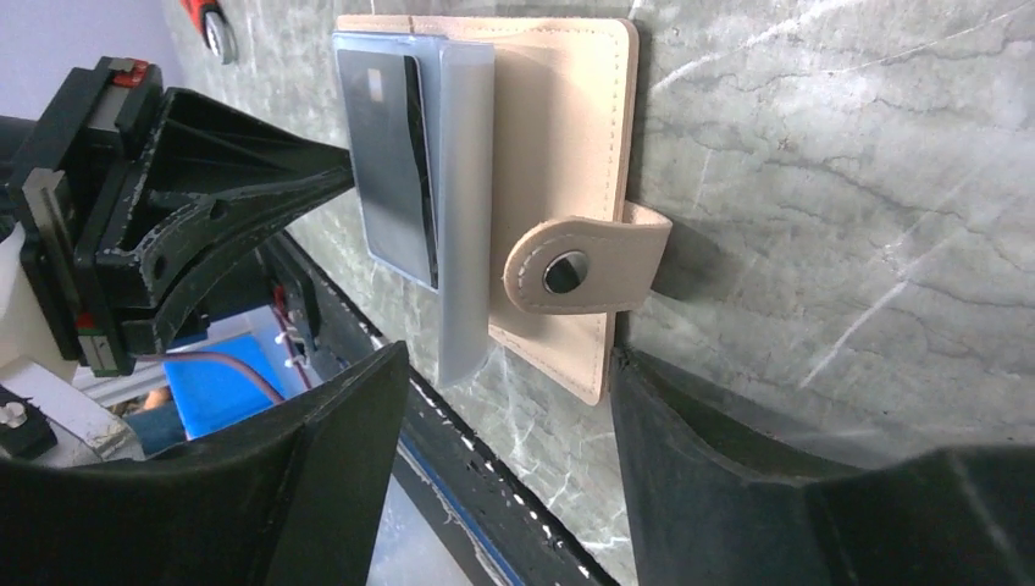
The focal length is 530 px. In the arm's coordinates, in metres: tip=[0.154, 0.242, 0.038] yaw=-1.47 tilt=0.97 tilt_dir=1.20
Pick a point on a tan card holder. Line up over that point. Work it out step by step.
Tan card holder: pixel (609, 253)
Going straight down, the gripper lands at: (565, 331)
Gap right in the picture ≈ 0.027 m
Gap up in the picture ≈ 0.038 m
Picture right, in the arm's axes = (cos(yaw), sin(yaw)) = (cos(-1.47), sin(-1.47)) = (0.101, -0.995)
Picture up, in the arm's axes = (-sin(yaw), cos(yaw)) = (0.995, 0.101)
Move = gap right · picture right + gap up · picture up = 0.027 · (0.101, -0.995) + 0.038 · (0.995, 0.101) = (0.041, -0.023) m
New position = tip + move = (0.154, 0.242) + (0.041, -0.023) = (0.195, 0.219) m
Length of the move = √(0.041² + (-0.023)²) = 0.047 m
Lined up to begin with (within 0.02 m)? 0.047 ≥ 0.02, so no
